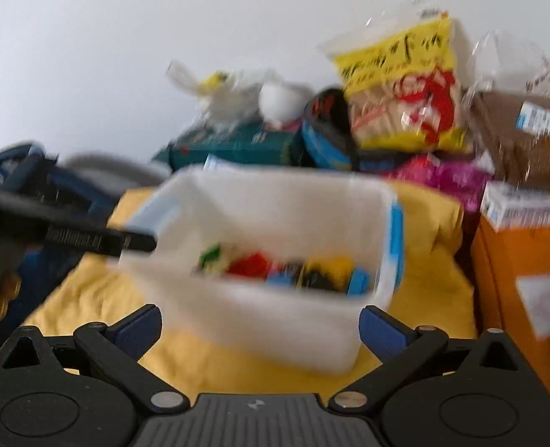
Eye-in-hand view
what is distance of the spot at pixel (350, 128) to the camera roughly 54.5 centimeters
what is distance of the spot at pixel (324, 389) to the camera roughly 27.8 centimeters
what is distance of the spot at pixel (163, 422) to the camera roughly 4.6 centimeters
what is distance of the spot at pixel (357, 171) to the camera roughly 51.3 centimeters
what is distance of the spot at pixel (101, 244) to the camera roughly 18.7 centimeters
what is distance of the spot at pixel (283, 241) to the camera roughly 40.8 centimeters
